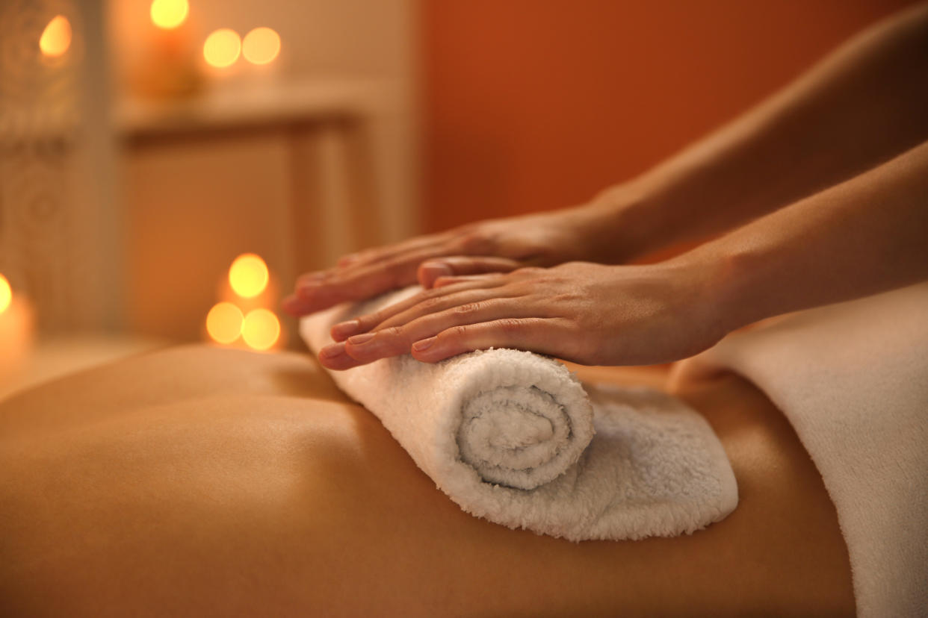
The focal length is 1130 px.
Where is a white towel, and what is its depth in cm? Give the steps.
Pixel: (542, 439)
Edge pixels: (301, 332), (731, 506)
Size in the image = √((731 - 301)² + (506 - 332)²) = 464 px
Real size ≈ 21.0 cm
Distance from the camera = focal length · real size / size in the image = 1130 · 21.0 / 464 = 51.1 cm
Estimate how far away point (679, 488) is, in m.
0.525
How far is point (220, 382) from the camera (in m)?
0.627
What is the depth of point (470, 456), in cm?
50.4
